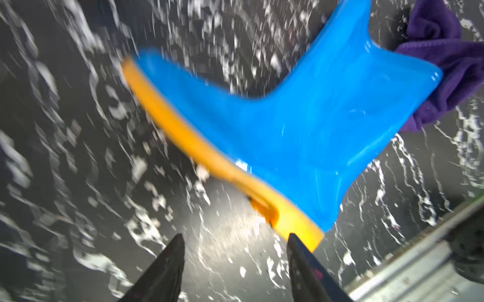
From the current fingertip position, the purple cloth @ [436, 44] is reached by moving 9.8 inches right, 4.0 inches up and 7.0 inches forward.
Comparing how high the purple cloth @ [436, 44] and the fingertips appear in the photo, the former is higher.
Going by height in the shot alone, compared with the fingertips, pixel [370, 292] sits lower.
